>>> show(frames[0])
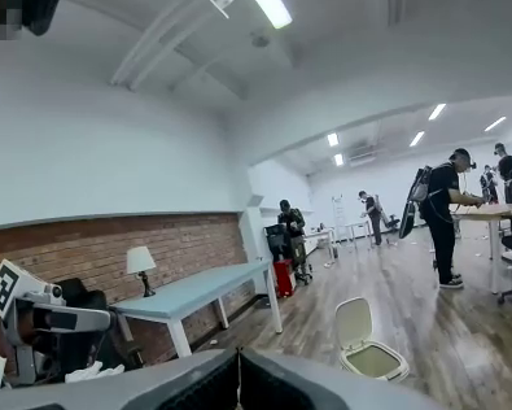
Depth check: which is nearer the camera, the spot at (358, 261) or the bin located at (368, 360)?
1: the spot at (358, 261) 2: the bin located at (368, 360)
2
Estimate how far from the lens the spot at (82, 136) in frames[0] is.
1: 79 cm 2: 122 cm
2
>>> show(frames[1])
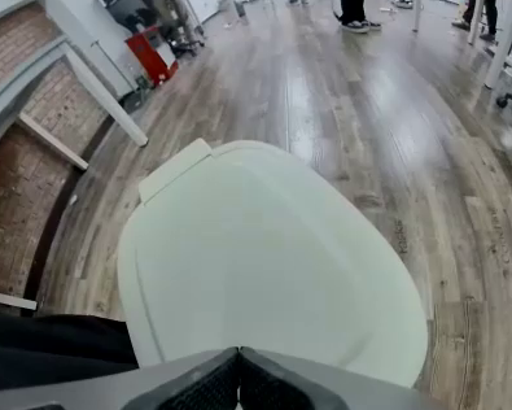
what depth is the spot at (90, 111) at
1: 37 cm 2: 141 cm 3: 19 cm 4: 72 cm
2
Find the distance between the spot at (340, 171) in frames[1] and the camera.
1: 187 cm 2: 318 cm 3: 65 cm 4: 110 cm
3
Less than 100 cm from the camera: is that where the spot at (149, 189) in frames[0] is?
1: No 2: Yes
1
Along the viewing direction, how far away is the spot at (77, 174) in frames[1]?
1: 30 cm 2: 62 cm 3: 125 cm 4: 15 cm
3
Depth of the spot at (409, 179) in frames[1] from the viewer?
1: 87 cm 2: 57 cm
2
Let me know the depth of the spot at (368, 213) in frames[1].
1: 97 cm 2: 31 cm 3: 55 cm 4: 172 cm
3
